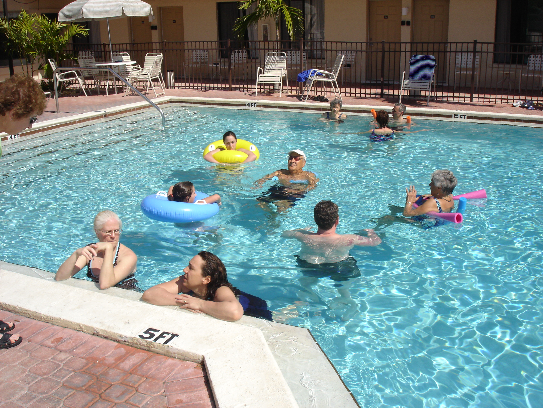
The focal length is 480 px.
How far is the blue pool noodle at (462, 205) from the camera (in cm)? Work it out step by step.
Opposite edges: (464, 197), (460, 213)
Physical size ≈ 18.8 cm
Size in pixels = sqrt((464 - 460)^2 + (213 - 197)^2) = 16 px
Distance from the camera = focal length * physical size / size in pixels = 480 * 18.8 / 16 = 564.0 cm
